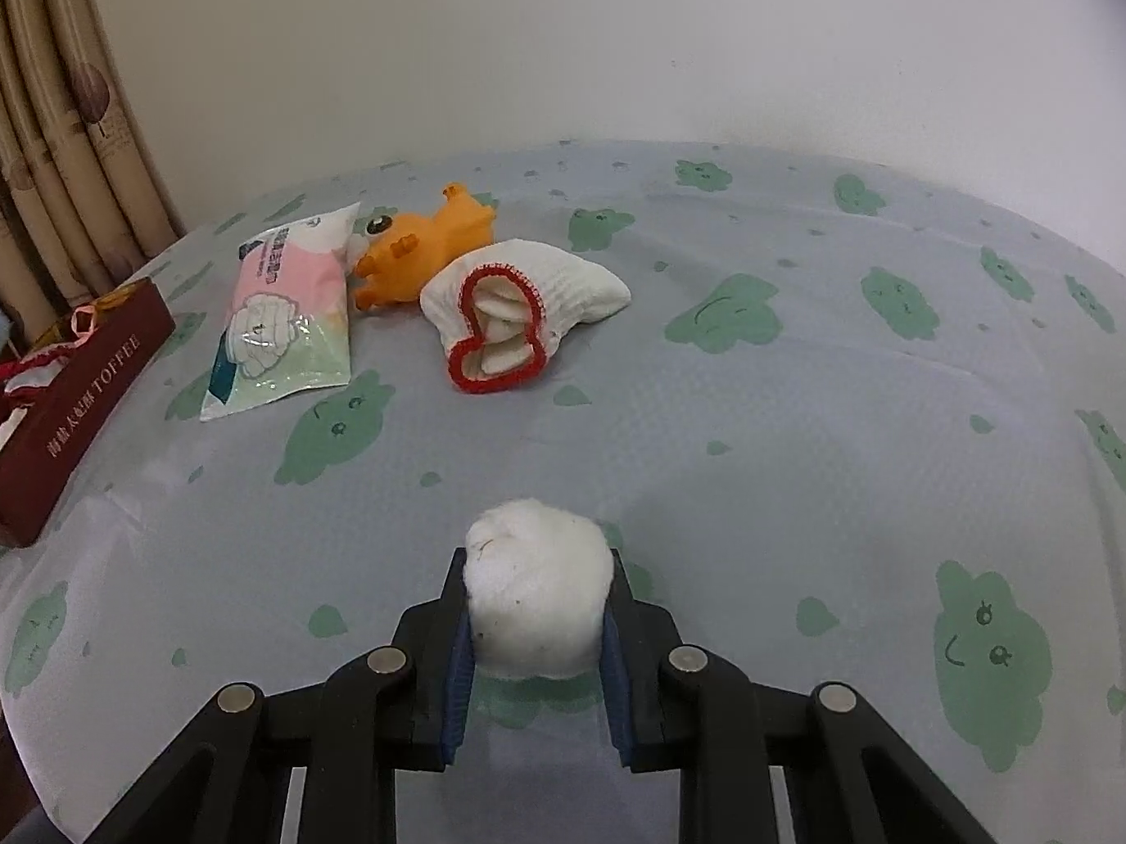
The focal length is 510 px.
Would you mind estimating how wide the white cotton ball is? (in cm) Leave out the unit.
3.0
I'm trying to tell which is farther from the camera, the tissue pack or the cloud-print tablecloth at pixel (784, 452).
tissue pack
